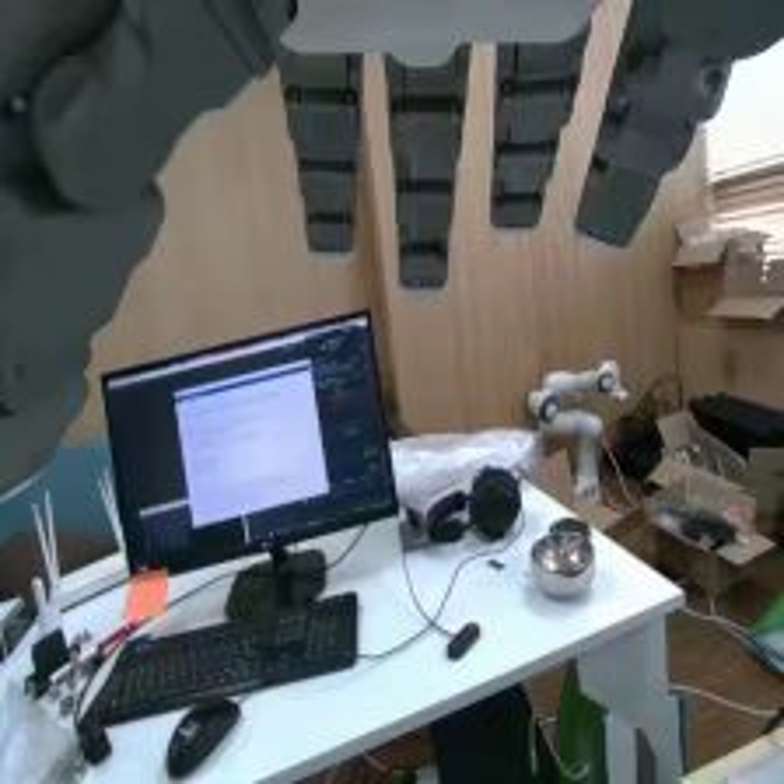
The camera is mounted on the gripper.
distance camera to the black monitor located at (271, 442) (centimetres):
97.3
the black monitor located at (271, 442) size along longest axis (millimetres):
540
